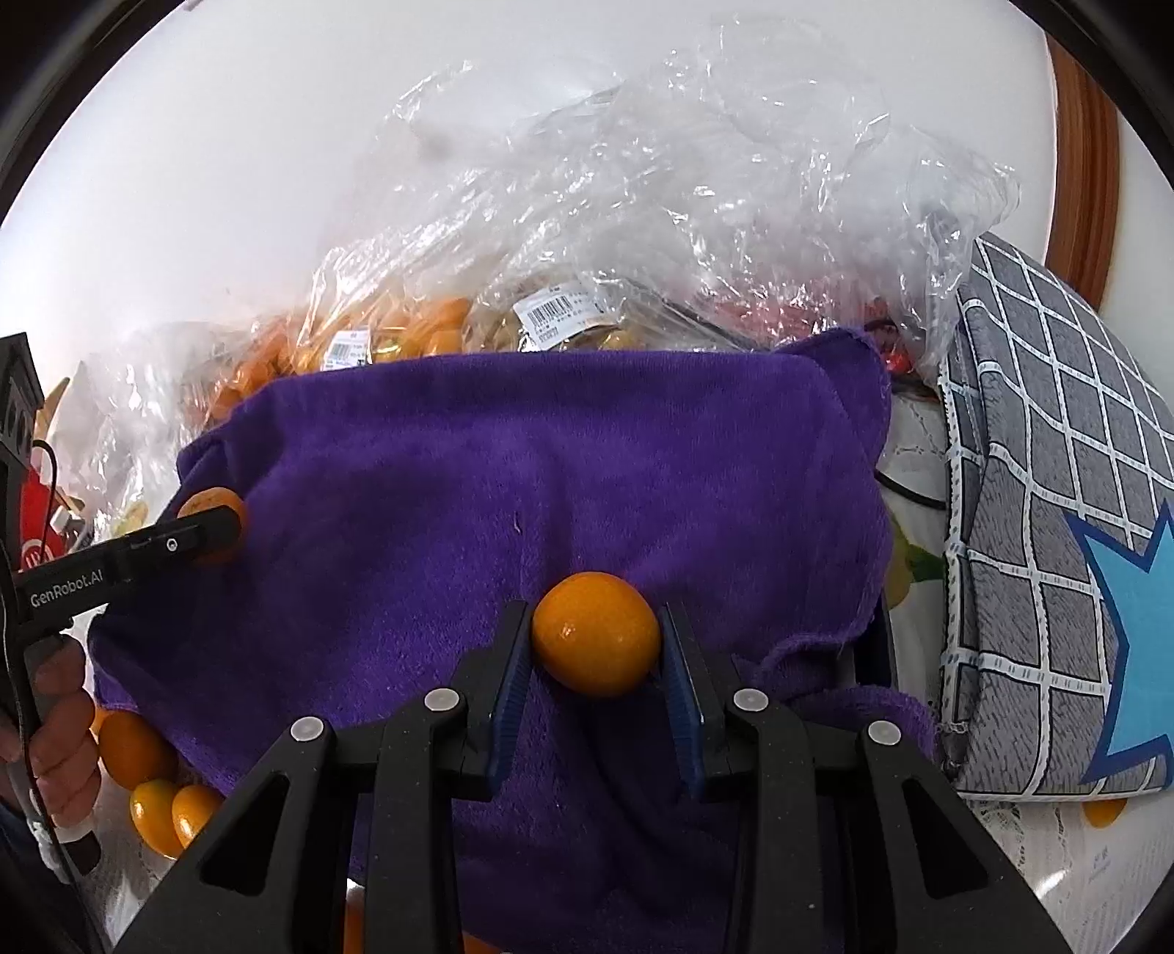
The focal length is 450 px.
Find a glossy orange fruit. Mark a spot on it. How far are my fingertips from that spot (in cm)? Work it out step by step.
Where the fingertips would meet: pixel (599, 623), depth ≈ 12.9 cm
Glossy orange fruit: pixel (596, 635), depth ≈ 10.5 cm
Ahead = object depth - fingertip depth = 10.5 - 12.9 = -2.4 cm
Right of the fingertips ≈ -0.1 cm
Down from the fingertips ≈ -0.4 cm
Straight-line distance = √(ahead² + right² + down²) = √((-2.4)² + (-0.1)² + (-0.4)²) = 2.4 cm
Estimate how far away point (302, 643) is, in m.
0.146
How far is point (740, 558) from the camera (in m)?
0.150
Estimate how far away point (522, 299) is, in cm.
24.3
